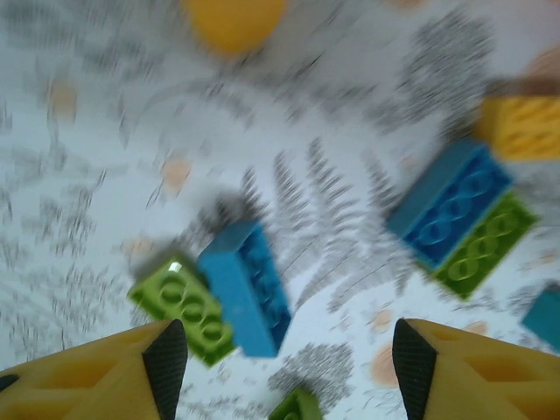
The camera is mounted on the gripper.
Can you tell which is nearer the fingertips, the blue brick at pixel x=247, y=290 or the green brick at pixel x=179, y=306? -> The blue brick, it's closer.
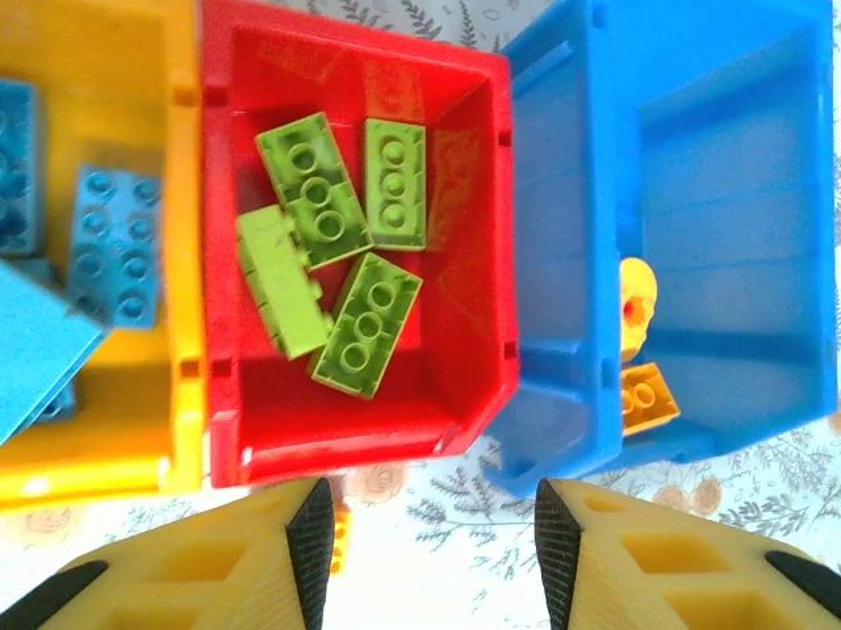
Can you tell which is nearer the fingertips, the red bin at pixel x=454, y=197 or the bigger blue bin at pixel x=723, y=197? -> The red bin, it's closer.
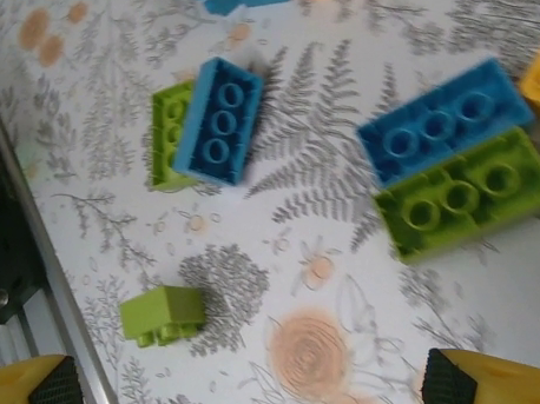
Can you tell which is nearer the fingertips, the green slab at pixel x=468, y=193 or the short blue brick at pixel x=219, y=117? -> The green slab, it's closer.
